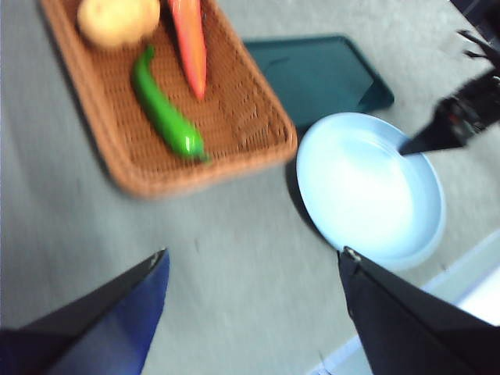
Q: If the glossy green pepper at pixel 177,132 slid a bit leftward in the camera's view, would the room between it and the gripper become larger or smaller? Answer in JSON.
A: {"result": "larger"}
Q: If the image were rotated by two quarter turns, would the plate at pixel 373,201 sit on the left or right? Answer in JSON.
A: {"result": "left"}
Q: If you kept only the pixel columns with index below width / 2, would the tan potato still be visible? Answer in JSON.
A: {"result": "yes"}
